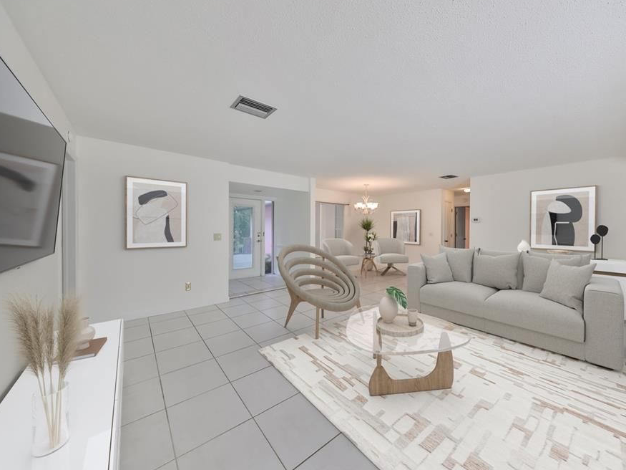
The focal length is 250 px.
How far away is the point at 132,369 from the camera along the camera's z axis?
2.18 m

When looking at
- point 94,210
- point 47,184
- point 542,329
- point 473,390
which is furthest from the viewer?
point 94,210

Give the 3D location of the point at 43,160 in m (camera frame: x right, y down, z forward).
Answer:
(-1.38, -0.38, 1.29)

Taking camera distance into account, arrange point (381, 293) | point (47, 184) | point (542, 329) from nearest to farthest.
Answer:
point (47, 184)
point (542, 329)
point (381, 293)

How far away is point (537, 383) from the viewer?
6.28 feet

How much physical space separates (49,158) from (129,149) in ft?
7.20

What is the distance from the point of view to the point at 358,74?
1.68 meters

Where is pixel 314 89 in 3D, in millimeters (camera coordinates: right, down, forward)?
(13, -1104, 1877)

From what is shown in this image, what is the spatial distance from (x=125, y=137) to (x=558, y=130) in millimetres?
4833

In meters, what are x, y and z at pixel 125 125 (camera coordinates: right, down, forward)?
(-1.96, -1.14, 2.63)

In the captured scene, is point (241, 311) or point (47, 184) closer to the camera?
point (47, 184)

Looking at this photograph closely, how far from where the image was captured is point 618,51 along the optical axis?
1.41 meters

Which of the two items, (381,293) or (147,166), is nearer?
(147,166)

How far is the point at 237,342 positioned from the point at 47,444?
6.00ft

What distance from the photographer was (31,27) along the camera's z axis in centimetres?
133

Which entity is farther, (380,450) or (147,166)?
(147,166)

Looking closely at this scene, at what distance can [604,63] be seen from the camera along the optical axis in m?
1.52

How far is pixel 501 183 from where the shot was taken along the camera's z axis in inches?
181

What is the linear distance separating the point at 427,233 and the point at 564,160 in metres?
3.27

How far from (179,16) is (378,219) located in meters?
7.13

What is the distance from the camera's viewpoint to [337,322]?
3193 mm

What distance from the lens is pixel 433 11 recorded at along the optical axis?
1.19 metres

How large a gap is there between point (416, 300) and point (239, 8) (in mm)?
3475
